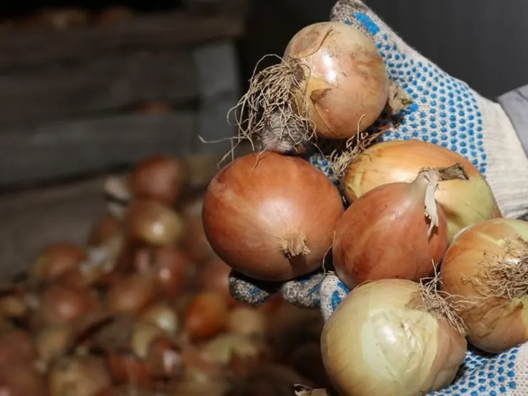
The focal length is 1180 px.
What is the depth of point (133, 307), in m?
1.066
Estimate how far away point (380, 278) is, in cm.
61.6
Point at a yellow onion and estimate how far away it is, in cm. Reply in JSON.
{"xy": [407, 168], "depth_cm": 65.4}
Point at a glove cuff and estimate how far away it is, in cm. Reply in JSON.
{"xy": [508, 165], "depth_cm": 76.4}
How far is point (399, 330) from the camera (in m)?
0.583
